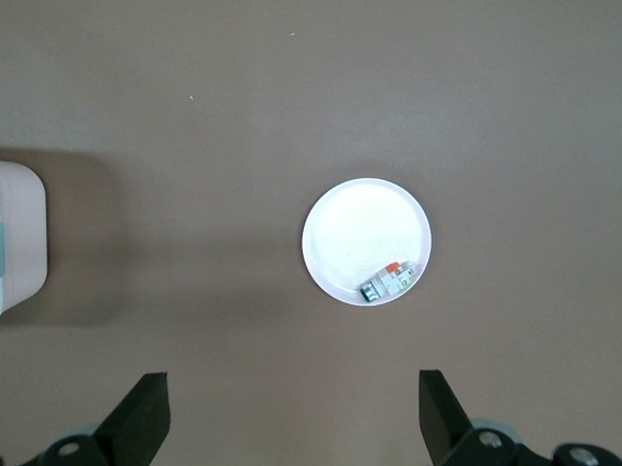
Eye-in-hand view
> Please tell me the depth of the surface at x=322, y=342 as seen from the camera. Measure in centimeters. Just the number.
64.4
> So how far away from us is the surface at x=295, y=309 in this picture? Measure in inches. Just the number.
25.1
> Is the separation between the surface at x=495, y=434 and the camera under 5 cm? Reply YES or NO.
NO
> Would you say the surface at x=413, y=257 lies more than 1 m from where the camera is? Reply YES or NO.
NO
